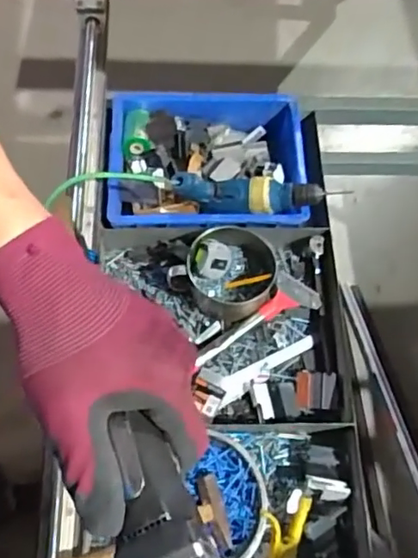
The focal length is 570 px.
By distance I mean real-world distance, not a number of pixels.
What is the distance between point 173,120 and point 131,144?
8.8 centimetres

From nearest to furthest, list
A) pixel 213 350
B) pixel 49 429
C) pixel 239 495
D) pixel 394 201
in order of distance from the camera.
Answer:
1. pixel 49 429
2. pixel 239 495
3. pixel 213 350
4. pixel 394 201

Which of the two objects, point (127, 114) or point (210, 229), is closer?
point (210, 229)

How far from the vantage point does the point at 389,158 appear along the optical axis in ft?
4.330

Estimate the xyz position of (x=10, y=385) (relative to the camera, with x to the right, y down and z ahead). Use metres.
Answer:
(-0.497, 0.266, 1.390)

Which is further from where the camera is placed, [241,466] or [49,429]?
[241,466]

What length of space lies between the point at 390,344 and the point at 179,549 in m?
1.368

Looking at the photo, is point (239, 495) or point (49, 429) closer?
point (49, 429)

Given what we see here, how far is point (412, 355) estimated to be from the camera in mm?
1529

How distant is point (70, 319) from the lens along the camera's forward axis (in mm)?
315

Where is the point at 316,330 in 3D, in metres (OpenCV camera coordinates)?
(0.183, 0.089, 0.987)

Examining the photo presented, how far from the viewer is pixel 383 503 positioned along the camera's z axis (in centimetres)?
136.4

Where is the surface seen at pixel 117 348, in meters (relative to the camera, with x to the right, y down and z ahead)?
(-0.052, 0.039, 0.316)

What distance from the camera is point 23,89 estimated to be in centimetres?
171.4

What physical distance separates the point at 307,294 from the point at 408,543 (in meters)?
0.750

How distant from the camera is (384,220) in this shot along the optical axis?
1.705 metres

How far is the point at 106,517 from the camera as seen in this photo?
10.79 inches

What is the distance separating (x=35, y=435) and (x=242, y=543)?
695 millimetres

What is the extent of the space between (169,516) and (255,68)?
1.815m

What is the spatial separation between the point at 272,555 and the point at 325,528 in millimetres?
90

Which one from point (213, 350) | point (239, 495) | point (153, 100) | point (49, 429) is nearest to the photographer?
point (49, 429)

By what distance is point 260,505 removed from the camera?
836mm

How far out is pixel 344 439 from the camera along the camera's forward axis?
0.889 metres
